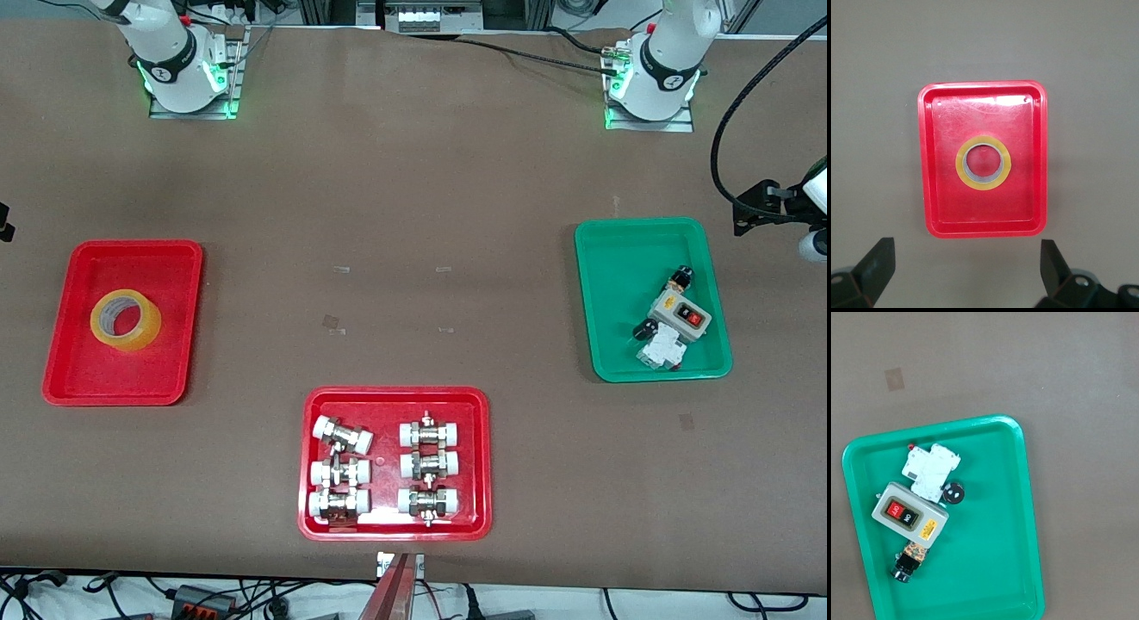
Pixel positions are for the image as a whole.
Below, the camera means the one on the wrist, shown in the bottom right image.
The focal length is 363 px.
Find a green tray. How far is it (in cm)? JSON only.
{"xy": [1014, 580], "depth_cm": 57.9}
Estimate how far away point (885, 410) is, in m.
0.529
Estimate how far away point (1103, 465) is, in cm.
54.5
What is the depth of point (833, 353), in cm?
51.4
